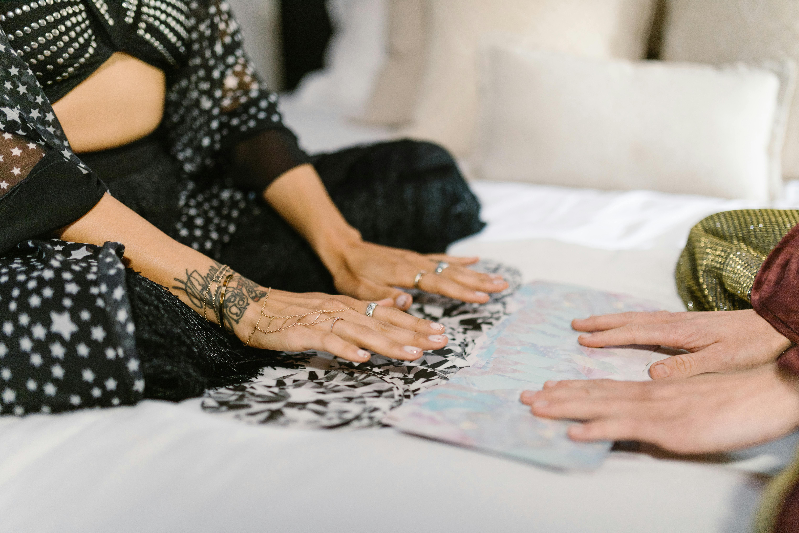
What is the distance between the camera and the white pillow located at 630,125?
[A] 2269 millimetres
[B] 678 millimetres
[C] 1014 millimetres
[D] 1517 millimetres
C
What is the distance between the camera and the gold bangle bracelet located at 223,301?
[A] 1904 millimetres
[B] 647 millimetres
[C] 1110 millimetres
B
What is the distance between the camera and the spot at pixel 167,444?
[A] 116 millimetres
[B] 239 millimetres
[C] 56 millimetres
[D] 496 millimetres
D
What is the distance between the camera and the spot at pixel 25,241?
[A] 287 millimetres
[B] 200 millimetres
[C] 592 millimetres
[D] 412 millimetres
C
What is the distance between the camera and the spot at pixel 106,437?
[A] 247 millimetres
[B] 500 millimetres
B
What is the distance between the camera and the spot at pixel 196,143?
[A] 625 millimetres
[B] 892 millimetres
B
